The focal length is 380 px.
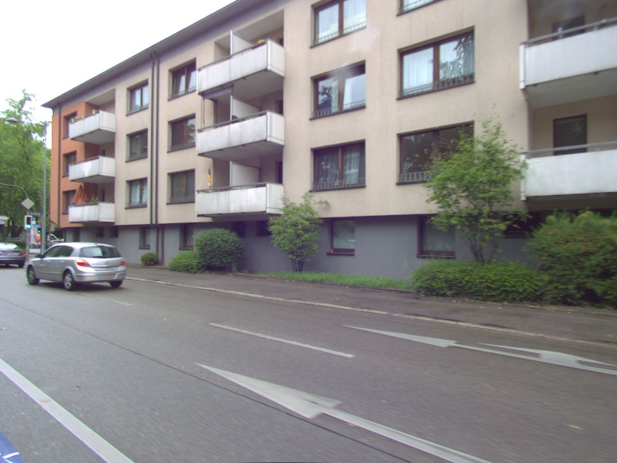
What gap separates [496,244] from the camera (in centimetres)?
1159

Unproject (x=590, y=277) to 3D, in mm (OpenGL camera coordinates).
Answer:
(6039, -951, -8657)

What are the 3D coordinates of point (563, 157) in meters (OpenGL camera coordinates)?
(6.06, 1.72, -9.55)

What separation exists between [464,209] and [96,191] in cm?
2537

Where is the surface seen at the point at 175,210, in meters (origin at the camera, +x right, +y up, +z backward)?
(-7.03, 1.07, -19.82)

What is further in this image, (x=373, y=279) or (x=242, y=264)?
(x=242, y=264)

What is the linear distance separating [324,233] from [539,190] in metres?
7.29

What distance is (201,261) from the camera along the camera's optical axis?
673 inches

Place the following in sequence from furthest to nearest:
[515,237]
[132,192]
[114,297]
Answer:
[132,192], [515,237], [114,297]

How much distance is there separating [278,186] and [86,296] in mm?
7831

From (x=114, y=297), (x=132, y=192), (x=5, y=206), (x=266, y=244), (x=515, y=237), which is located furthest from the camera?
(x=5, y=206)

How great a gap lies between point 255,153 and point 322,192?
4.25 meters

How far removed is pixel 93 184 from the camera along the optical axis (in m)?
26.2

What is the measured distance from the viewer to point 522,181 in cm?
1012

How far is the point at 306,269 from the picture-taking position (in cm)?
1540

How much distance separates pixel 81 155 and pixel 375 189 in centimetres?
2271

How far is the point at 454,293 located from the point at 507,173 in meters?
3.19

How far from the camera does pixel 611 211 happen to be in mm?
10424

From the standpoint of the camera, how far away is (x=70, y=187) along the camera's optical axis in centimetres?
2716

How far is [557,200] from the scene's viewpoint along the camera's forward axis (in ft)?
34.2

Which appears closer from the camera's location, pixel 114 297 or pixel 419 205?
pixel 114 297

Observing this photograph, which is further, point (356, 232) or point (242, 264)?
point (242, 264)

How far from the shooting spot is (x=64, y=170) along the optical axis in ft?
92.2
